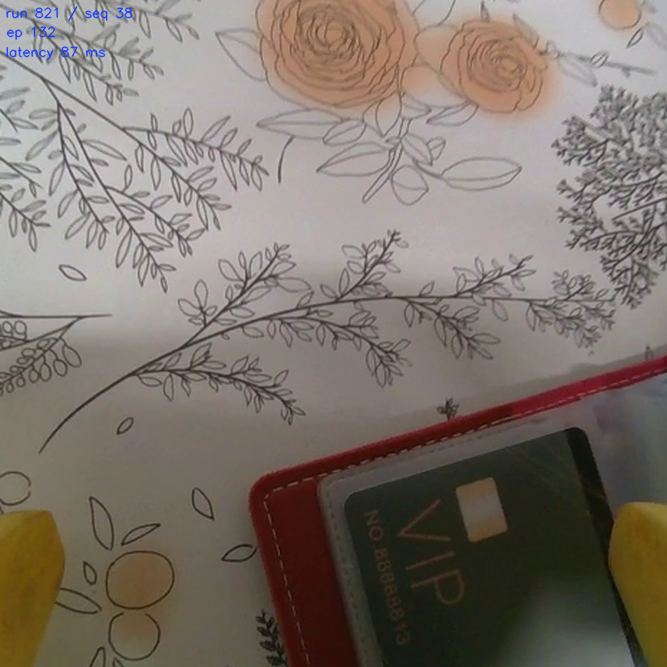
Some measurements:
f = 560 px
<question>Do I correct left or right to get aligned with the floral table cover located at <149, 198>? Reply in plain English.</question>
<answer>That's left.</answer>
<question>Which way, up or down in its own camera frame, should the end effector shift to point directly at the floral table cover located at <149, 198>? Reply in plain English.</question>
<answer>Up, as the camera sees it.</answer>
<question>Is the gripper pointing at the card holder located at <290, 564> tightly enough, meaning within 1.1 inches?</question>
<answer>yes</answer>
